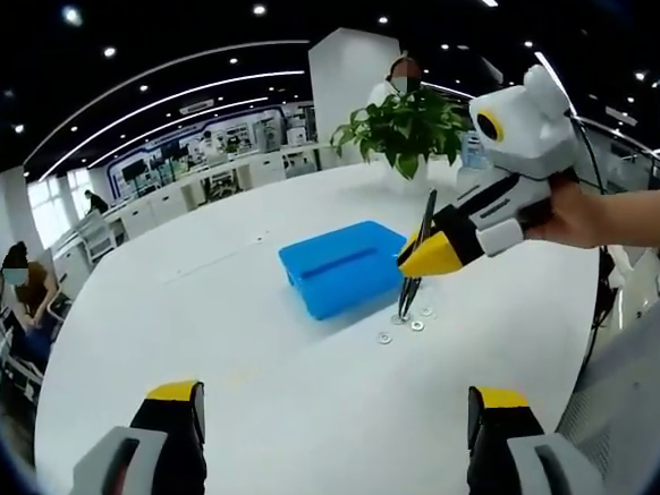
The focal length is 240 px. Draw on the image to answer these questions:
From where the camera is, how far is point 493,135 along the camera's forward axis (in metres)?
0.129

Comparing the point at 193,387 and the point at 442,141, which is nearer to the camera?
the point at 193,387

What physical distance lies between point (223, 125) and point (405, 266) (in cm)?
512.8

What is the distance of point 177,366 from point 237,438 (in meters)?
0.139

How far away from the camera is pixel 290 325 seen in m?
0.287

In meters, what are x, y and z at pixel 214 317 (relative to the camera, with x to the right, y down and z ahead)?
(-0.172, 0.101, 0.315)

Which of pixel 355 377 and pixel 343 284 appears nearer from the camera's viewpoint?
pixel 355 377

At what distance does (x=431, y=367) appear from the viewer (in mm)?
206

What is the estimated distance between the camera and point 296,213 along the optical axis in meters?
0.633

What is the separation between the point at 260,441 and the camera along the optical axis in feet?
0.516

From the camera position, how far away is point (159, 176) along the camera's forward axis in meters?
3.654

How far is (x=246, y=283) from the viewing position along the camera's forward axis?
380mm

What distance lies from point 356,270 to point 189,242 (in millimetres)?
484

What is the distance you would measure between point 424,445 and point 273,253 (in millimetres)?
402

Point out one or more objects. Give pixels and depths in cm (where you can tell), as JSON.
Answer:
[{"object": "washers", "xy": [397, 318]}, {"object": "tweezers", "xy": [409, 288], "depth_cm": 19.4}, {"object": "container", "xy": [343, 266], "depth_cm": 38.2}, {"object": "potted plant", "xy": [405, 130], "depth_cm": 50.1}]

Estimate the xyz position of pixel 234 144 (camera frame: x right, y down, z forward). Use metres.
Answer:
(-1.951, -2.135, 4.300)

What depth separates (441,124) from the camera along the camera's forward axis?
20.66 inches

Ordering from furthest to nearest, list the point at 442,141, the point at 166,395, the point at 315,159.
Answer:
1. the point at 315,159
2. the point at 442,141
3. the point at 166,395
